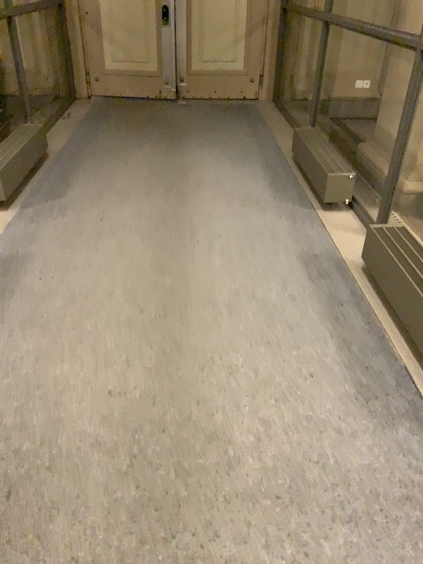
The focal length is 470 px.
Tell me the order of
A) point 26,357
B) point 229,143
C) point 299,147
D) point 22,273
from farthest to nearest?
point 229,143
point 299,147
point 22,273
point 26,357

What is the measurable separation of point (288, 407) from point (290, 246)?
4.31 ft

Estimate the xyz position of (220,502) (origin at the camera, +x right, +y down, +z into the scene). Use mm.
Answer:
(31, 721, 1486)

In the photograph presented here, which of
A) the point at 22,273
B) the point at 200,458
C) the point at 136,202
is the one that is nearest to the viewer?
the point at 200,458

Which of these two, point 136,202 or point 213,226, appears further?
point 136,202

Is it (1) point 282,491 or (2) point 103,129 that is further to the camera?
(2) point 103,129

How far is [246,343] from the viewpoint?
84.0 inches

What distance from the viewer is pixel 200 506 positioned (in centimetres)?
147

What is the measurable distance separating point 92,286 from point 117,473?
1159 millimetres

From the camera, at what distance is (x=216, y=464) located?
5.25 ft

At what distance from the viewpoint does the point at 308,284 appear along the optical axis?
101 inches

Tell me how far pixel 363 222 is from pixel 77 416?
232cm

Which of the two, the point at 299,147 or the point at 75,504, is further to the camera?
the point at 299,147

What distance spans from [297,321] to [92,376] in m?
1.00

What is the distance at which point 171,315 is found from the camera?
2.30 metres

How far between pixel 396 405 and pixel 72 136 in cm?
405

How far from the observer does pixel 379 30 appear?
300cm

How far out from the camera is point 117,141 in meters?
4.65

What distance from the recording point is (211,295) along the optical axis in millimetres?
2451

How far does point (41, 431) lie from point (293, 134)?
390cm

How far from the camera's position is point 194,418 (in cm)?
177

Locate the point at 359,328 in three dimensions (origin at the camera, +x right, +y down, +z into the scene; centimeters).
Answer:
(71, 25, 225)

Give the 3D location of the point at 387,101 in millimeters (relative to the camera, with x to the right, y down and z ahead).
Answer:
(1397, -1377, 3680)
